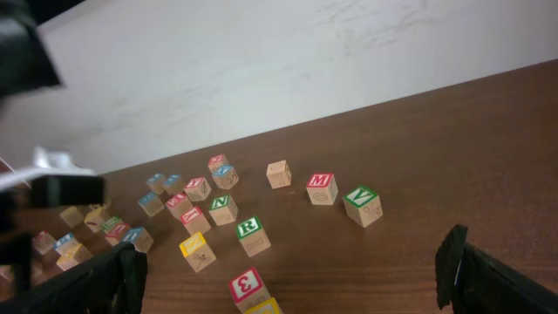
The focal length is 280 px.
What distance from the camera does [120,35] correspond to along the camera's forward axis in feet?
1.976

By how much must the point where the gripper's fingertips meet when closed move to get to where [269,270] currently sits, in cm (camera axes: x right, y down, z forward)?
(-0.8, 9.3, 22.1)

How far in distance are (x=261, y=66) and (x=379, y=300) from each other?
1.567ft

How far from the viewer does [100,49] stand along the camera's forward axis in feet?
2.057

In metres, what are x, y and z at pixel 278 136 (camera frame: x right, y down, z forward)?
(0.004, -0.043, 0.620)

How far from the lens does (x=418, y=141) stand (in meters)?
0.424

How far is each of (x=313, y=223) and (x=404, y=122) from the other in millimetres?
260

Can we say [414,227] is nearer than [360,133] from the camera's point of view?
Yes

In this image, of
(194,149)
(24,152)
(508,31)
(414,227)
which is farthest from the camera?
(24,152)

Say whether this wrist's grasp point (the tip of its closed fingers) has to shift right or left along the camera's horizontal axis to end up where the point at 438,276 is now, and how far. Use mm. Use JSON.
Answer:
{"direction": "right", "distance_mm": 54}

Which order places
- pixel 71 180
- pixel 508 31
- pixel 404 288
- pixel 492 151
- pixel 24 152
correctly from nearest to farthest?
pixel 71 180
pixel 404 288
pixel 492 151
pixel 508 31
pixel 24 152

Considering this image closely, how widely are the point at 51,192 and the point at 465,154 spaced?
0.443m

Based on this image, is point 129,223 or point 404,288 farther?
point 129,223

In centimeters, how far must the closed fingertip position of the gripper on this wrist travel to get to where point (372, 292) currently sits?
20.2

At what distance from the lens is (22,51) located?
0.573 feet

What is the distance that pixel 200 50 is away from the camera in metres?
0.590

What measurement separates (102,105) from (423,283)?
2.517 feet

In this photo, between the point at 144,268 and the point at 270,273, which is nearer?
the point at 144,268

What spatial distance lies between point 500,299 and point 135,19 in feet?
2.277

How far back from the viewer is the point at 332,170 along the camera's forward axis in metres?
0.440

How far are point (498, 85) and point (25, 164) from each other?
4.039 feet

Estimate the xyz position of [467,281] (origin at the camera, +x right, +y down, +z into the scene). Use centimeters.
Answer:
(5.3, 3.5, 7.8)

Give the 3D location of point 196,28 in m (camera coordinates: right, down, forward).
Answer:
(-0.162, -0.258, 0.568)

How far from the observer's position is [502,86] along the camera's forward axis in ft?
1.554

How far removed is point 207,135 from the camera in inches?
27.50

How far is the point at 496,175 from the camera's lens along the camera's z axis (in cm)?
31.7

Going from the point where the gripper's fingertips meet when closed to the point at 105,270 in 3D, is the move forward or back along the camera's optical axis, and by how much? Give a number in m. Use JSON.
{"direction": "back", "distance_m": 0.022}
